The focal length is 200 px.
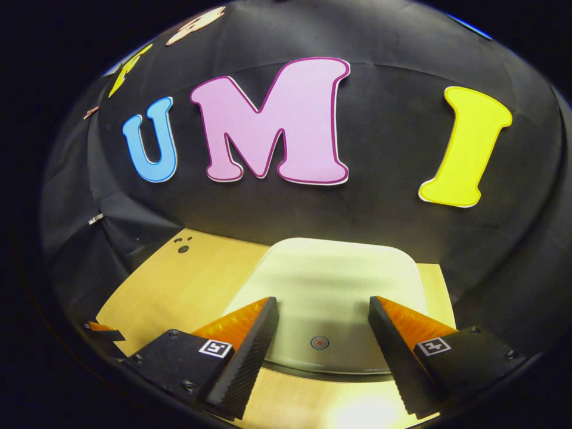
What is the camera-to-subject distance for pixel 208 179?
1.594 ft

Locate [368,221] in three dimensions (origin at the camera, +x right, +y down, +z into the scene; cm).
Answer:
(19.2, 1.9, 42.0)

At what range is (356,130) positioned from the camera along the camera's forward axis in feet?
0.942

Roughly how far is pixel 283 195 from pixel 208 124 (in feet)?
0.880

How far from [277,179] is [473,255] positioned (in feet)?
2.028

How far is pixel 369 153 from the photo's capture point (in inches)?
12.08

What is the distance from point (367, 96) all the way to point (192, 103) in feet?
1.249

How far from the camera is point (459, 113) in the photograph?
0.572 ft

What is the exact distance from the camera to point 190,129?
388 mm

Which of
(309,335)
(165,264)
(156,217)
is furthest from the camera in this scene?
(156,217)

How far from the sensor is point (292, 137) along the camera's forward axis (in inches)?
13.11

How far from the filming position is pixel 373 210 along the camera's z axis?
15.35 inches

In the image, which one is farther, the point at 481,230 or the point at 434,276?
the point at 434,276

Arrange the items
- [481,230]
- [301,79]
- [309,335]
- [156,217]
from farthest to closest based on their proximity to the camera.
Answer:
[156,217], [481,230], [301,79], [309,335]

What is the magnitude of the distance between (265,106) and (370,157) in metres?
0.225

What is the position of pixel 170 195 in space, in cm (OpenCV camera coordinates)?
(-43.3, -8.1, 61.3)

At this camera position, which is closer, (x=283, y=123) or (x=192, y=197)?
(x=283, y=123)

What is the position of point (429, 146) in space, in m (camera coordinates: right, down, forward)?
(0.244, -0.142, 0.248)

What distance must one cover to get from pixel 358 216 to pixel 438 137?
10.57 inches

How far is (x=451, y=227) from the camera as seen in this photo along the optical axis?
334mm

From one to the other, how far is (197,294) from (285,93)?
0.631m

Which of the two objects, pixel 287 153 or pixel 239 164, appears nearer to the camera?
pixel 287 153

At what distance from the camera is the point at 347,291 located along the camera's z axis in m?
0.169
